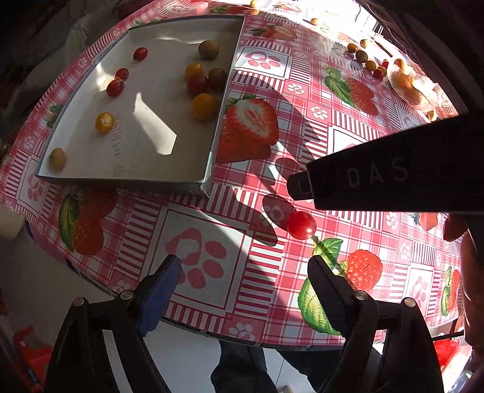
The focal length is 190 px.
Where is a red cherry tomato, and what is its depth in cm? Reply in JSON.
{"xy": [301, 224], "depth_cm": 12.8}
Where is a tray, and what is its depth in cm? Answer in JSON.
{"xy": [158, 149], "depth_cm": 15.0}
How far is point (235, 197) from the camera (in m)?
0.148
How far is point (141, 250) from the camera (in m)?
0.133
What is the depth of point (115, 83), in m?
0.146
